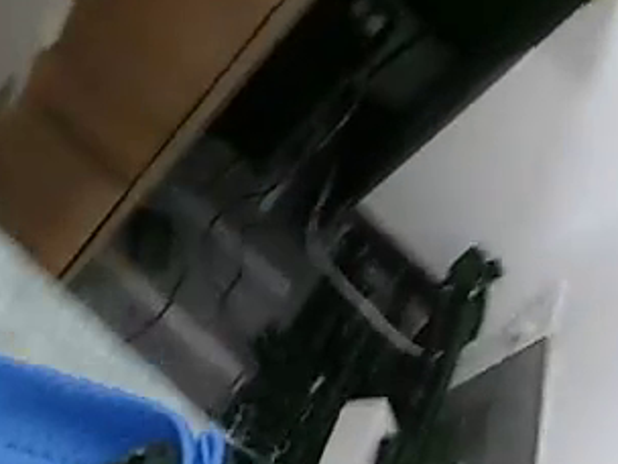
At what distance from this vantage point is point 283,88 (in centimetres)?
124.6

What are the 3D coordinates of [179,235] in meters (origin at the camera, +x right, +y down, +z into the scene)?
(-0.165, 0.004, 1.179)

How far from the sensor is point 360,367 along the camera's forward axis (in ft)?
3.698

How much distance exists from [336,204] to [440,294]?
197mm

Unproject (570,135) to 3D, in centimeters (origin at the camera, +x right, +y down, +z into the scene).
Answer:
(33.0, -12.0, 120.9)

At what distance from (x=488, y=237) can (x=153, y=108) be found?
506 mm

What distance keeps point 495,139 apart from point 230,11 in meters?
0.426

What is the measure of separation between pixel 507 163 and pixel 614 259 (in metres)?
0.215

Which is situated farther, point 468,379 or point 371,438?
point 468,379

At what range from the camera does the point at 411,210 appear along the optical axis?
132.2 cm

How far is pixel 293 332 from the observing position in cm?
113.9

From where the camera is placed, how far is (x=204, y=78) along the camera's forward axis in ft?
3.362

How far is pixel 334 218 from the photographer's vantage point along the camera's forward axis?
128.2 cm

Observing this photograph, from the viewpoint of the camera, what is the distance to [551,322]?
1.087 metres

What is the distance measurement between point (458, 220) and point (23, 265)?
0.964 metres

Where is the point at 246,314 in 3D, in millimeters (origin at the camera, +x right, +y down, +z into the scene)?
(-80, 106, 1184)

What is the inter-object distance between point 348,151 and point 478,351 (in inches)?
14.56

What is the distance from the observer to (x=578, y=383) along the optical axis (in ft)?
3.229

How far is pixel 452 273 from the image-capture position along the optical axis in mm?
1253
